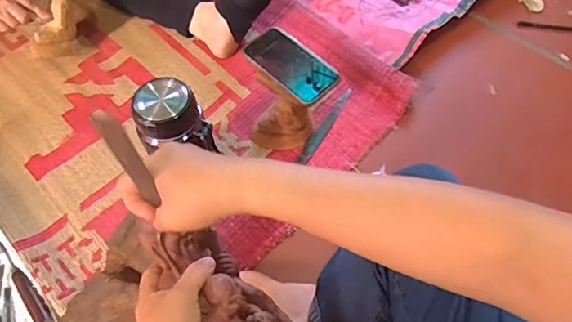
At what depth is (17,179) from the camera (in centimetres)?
78.8

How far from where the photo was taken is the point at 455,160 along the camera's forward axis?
832 millimetres

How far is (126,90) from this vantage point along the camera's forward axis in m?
0.89

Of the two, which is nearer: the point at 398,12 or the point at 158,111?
the point at 158,111

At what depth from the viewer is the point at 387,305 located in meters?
0.48

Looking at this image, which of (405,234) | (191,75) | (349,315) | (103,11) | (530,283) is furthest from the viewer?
(103,11)

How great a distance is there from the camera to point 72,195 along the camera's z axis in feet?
2.58

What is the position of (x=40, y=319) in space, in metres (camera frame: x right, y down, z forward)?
(-0.349, 0.225, 0.654)

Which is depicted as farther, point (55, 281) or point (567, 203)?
point (567, 203)

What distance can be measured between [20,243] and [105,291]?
203 mm

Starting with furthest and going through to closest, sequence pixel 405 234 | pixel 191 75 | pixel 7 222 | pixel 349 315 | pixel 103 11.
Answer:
pixel 103 11
pixel 191 75
pixel 7 222
pixel 349 315
pixel 405 234

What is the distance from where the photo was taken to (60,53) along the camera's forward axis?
895 millimetres

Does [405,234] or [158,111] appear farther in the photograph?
[158,111]

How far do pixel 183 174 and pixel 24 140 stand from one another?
63.1cm

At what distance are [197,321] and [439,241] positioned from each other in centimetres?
21.5

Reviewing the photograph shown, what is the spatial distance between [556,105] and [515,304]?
0.70m

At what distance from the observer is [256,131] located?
0.81 metres

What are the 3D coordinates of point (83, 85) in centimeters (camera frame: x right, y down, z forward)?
(-39.5, -14.8, 89.9)

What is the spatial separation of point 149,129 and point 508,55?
71.2 cm

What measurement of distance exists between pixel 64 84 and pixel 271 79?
47.2 centimetres

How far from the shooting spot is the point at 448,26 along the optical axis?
0.91 m

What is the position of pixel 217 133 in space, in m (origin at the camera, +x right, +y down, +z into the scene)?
(-0.124, -0.050, 0.839)

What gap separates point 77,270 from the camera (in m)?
0.71
